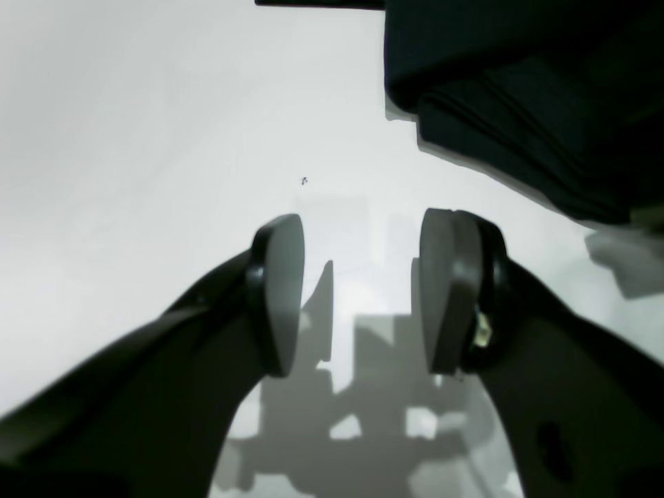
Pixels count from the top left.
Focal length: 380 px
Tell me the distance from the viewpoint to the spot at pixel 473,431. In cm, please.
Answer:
It's 15.9 cm away.
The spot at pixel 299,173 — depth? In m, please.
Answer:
The depth is 0.192 m.
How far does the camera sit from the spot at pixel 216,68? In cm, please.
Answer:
Somewhere near 21.0 cm.
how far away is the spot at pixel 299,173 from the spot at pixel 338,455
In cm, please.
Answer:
roughly 13.5 cm
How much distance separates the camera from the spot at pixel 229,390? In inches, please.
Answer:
Roughly 3.3 in.
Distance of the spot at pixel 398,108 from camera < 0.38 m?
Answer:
Yes.
